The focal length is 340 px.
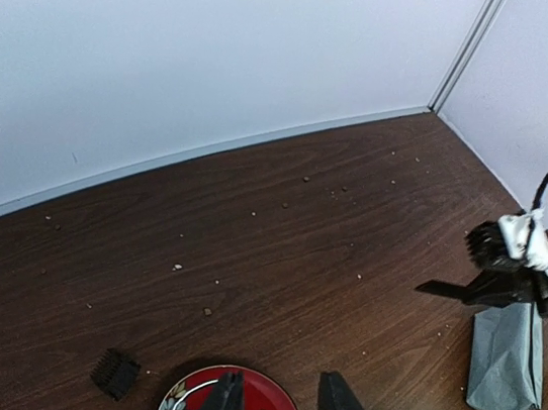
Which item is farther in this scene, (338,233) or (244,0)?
(338,233)

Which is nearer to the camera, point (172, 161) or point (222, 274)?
point (222, 274)

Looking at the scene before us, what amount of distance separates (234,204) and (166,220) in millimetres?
104

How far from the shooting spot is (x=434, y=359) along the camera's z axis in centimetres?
40.8

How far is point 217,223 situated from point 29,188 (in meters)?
0.308

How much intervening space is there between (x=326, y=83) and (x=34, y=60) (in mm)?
486

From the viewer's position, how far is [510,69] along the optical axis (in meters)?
0.648

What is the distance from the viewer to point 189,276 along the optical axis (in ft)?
1.383

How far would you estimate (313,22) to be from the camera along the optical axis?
48.7 cm

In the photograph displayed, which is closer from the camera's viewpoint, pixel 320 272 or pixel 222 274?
pixel 222 274

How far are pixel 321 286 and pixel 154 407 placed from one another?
26.4 cm

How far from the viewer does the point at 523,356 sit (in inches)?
13.24

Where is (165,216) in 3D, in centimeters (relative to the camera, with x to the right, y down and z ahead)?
(-15.5, 1.6, 46.8)

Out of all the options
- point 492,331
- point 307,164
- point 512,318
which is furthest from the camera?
point 307,164

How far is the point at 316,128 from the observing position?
2.170 feet

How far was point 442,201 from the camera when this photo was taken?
2.005ft

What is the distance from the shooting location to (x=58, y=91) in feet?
1.194

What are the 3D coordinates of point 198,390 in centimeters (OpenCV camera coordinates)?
(-8.3, 20.1, 32.7)

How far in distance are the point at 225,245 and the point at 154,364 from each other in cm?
18.5

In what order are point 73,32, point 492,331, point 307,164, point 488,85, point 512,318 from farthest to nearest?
point 488,85 → point 307,164 → point 492,331 → point 512,318 → point 73,32

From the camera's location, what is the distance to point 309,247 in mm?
486

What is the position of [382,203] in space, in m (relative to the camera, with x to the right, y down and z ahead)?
(0.188, -0.003, 0.571)

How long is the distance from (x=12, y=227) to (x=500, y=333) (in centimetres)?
72.1
